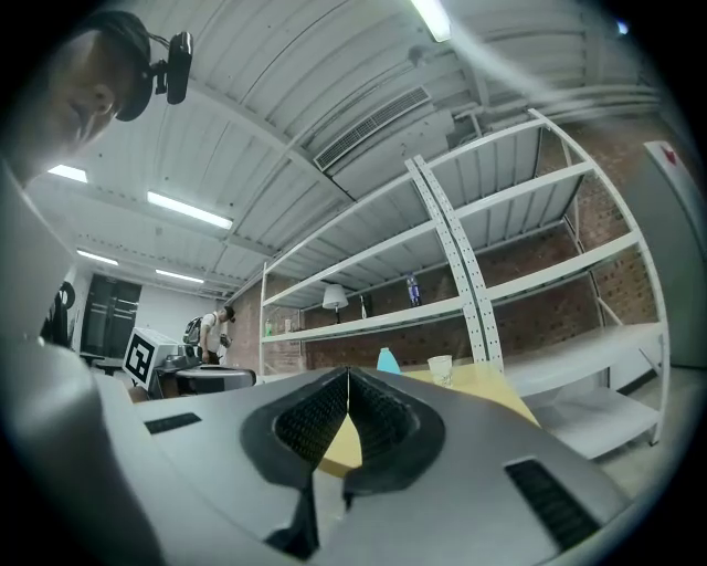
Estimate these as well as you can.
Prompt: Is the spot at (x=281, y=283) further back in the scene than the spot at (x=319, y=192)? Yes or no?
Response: Yes.

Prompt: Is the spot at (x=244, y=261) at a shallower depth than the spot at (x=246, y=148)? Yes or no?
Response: No.

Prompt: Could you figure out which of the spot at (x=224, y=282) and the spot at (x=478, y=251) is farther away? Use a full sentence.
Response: Ranking the spot at (x=224, y=282) and the spot at (x=478, y=251) by depth, the farther comes out as the spot at (x=224, y=282).

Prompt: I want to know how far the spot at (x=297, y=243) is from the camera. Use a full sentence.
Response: From where the picture was taken, the spot at (x=297, y=243) is about 9.0 ft away.

